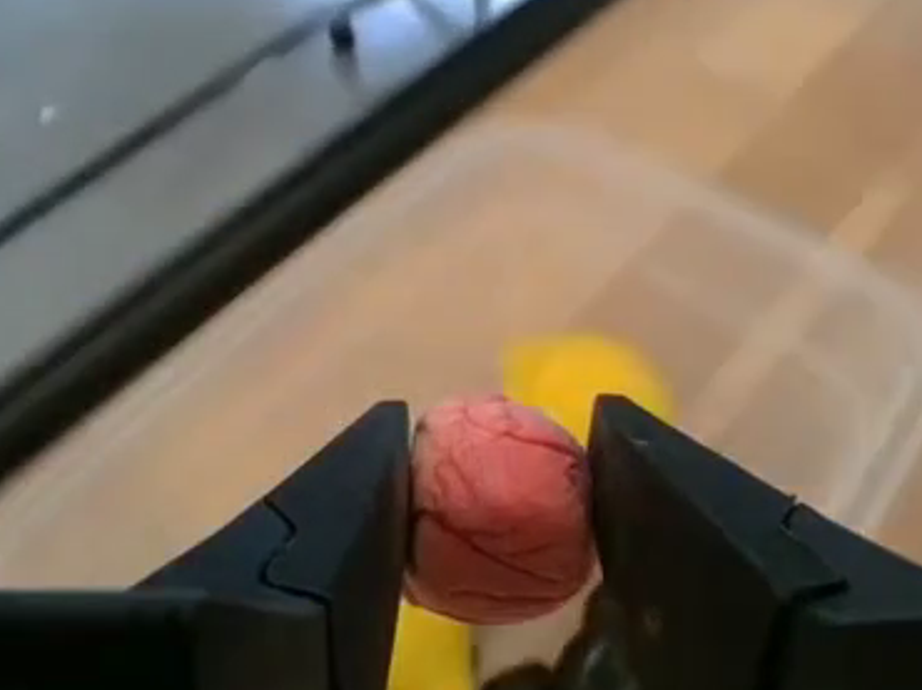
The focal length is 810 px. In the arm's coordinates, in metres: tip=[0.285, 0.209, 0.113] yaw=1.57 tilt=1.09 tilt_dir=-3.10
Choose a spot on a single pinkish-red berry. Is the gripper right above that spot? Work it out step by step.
Single pinkish-red berry: pixel (497, 506)
Spot straight below the gripper: (485, 444)
Offset right in the picture: about 0.000 m
Offset up in the picture: about -0.011 m
Picture right, in the arm's axes = (cos(yaw), sin(yaw)) = (cos(1.57), sin(1.57)) = (0.001, 1.000)
Picture up, in the arm's axes = (-sin(yaw), cos(yaw)) = (-1.000, 0.001)
Move = offset right * picture right + offset up * picture up = 0.000 * (0.001, 1.000) + (-0.011) * (-1.000, 0.001) = (0.011, 0.000) m
Goal = tip + move = (0.285, 0.209) + (0.011, 0.000) = (0.296, 0.209) m
Length of the move = sqrt(0.011^2 + 0.000^2) = 0.011 m
Lined up (within 0.02 m)? 0.011 < 0.02, so yes
